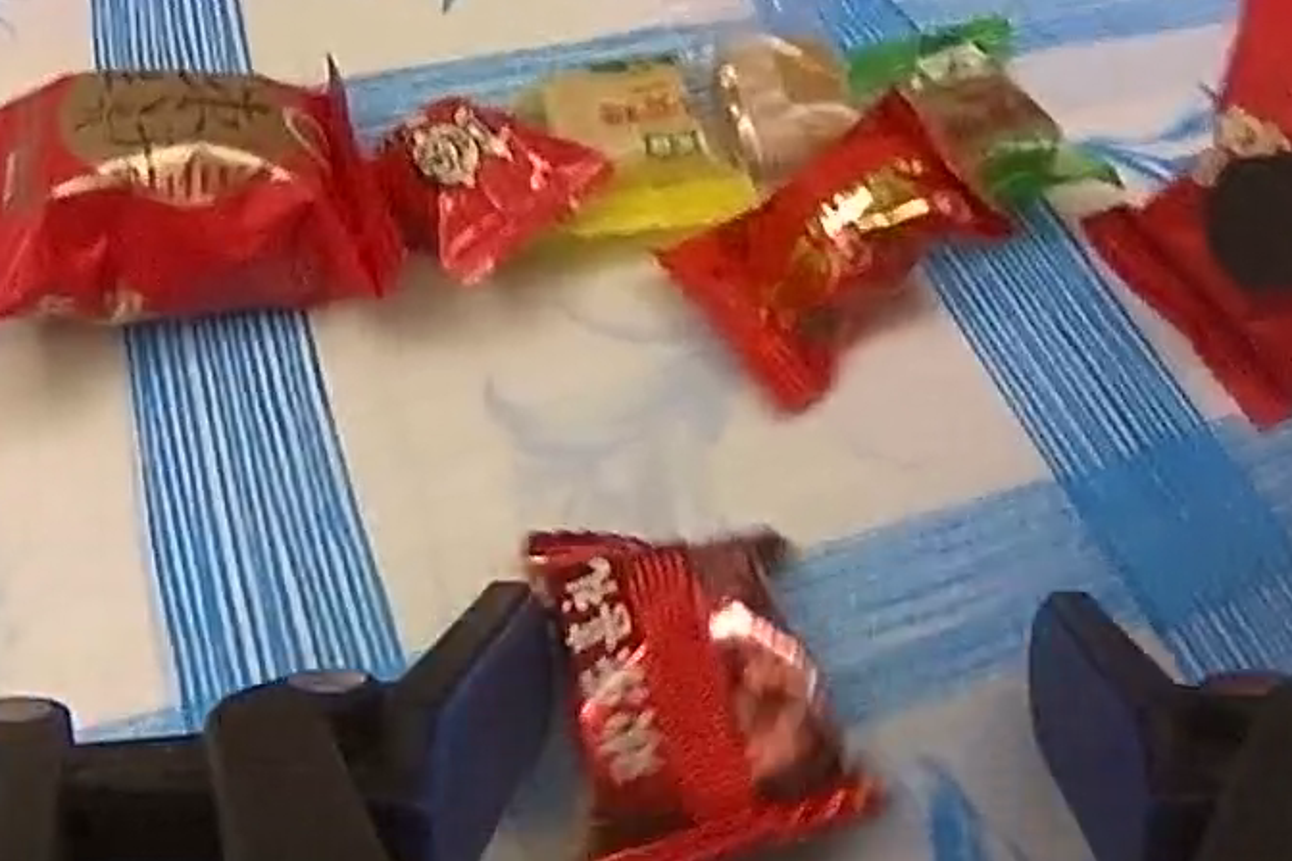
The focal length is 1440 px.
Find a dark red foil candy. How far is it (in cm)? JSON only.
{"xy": [714, 750], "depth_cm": 14.3}
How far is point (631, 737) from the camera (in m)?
0.143
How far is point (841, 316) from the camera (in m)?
0.205
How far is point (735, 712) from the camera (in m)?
0.145
